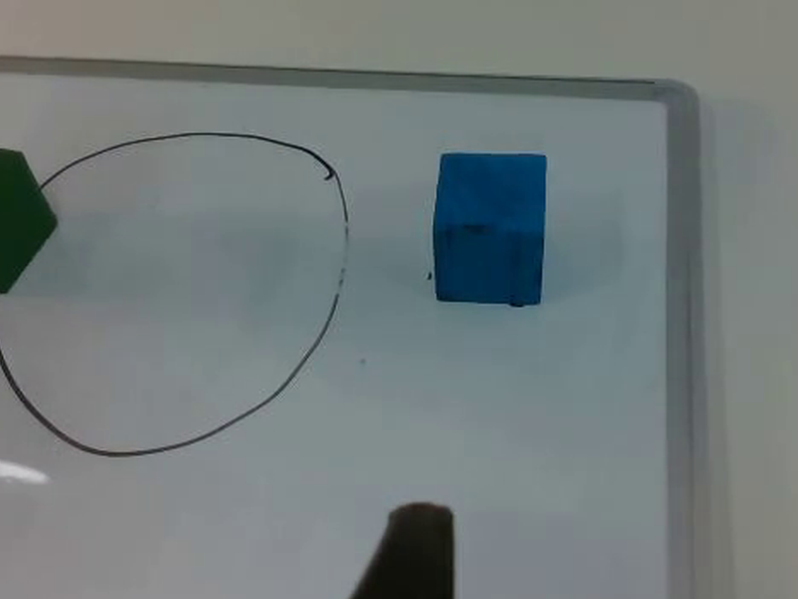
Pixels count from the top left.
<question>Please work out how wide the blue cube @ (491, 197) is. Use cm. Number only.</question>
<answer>4.6</answer>
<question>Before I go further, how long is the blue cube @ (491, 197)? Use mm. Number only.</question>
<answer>67</answer>
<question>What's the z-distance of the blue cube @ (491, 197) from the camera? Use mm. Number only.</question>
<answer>447</answer>
